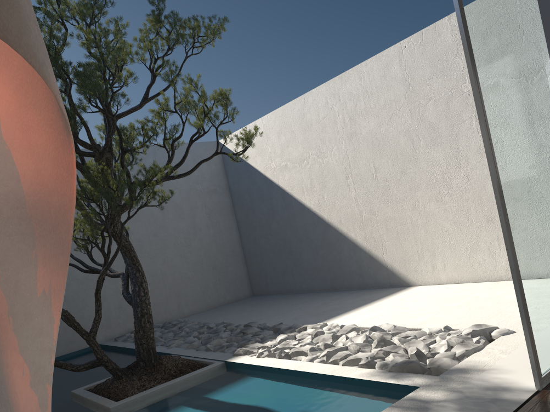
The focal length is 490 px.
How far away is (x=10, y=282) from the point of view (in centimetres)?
32

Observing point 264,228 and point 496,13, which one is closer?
point 496,13

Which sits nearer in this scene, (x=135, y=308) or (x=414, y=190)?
(x=135, y=308)

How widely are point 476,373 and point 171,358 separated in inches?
104

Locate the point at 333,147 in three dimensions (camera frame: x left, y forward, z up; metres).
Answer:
(-0.77, 6.46, 0.77)

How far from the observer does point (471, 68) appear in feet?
7.42

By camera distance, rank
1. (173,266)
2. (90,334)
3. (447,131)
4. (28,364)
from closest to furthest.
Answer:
(28,364)
(90,334)
(447,131)
(173,266)

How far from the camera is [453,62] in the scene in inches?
199

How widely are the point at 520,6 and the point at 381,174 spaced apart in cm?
326

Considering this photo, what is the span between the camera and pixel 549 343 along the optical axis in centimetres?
232

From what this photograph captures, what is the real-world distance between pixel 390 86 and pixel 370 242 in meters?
1.92

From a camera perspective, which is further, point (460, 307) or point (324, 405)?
point (460, 307)

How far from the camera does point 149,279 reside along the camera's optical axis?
7262 mm

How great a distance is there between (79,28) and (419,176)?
377 centimetres

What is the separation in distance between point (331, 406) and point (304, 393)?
0.34 meters

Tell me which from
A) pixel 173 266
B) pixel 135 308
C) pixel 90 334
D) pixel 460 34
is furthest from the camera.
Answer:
pixel 173 266

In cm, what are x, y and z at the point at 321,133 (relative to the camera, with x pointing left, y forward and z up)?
(-63, 660, 97)

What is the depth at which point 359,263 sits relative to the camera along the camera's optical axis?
637 cm

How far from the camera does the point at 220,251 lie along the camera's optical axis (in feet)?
26.6

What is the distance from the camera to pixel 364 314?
4.74 m

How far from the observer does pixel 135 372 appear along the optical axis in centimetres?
396

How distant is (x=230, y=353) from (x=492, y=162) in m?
2.92

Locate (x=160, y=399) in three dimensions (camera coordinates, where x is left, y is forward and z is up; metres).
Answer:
(0.85, 3.51, -1.43)
